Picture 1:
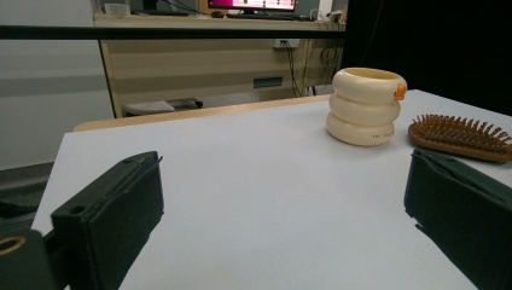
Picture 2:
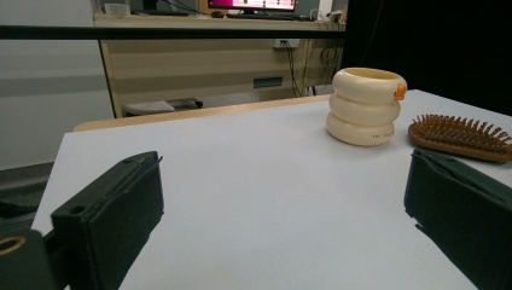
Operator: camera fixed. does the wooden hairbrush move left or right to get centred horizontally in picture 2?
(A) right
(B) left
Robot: B
